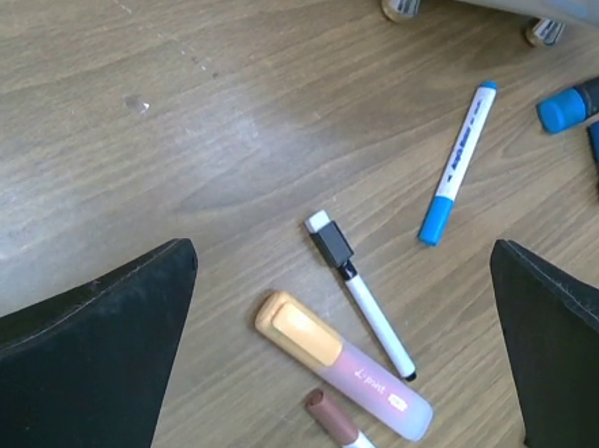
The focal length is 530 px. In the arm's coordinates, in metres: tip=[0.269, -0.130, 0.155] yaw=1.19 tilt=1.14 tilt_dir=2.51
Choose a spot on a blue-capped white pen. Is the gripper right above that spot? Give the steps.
Blue-capped white pen: pixel (456, 171)
Going straight down, the gripper lands at: (226, 272)
Gap right in the image: about 0.140 m
Gap up in the image: about 0.065 m
Image right, in the arm's axes = (cos(yaw), sin(yaw)) = (cos(1.19), sin(1.19)) = (0.372, 0.928)
Image up, in the arm's axes = (-sin(yaw), cos(yaw)) = (-0.928, 0.372)
Move = gap right * image right + gap up * image up = 0.140 * (0.372, 0.928) + 0.065 * (-0.928, 0.372) = (-0.008, 0.154) m
New position = tip + move = (0.269, -0.130) + (-0.008, 0.154) = (0.261, 0.024) m
Length of the move = sqrt((-0.008)^2 + 0.154^2) = 0.154 m
Lined up (within 0.02 m)? 0.154 >= 0.02, so no
